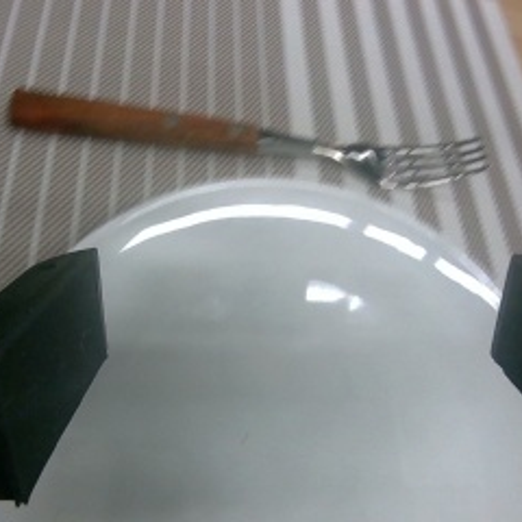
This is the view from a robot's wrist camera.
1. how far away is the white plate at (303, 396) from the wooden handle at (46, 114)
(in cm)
About 14.8 centimeters.
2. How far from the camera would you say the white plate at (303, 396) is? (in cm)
About 16.6 centimeters.
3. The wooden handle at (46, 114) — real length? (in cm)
About 9.9 centimeters.
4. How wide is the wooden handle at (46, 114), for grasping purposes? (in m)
About 0.014 meters.
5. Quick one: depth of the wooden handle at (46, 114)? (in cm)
About 18.7 centimeters.
